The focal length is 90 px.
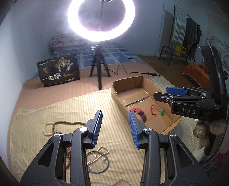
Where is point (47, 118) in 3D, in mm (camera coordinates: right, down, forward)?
(-260, 109, 255)

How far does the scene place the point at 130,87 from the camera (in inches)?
15.86

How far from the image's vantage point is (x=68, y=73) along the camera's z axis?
40.6 centimetres

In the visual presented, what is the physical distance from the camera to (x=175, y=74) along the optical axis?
4.369 ft

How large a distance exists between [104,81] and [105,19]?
305 millimetres

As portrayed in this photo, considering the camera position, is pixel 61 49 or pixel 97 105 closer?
pixel 97 105

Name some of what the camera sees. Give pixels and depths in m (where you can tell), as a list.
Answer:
- striped cloth (43, 114): 0.261 m
- green pendant (161, 111): 0.308 m
- thin blue cord bracelet (98, 161)

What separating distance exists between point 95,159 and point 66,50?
45.03 inches

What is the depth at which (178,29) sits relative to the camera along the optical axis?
1182 mm

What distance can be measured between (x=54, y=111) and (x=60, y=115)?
0.121 feet

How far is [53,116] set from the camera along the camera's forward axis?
0.27 m

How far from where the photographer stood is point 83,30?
0.919ft

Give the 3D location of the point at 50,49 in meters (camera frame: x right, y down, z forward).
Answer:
(-0.823, -0.514, 0.807)

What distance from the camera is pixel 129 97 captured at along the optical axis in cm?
36.6

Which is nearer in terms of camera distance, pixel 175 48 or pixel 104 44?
pixel 104 44

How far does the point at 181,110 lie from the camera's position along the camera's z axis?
0.10m

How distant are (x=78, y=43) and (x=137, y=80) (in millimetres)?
936

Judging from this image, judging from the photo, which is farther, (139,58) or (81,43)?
(81,43)
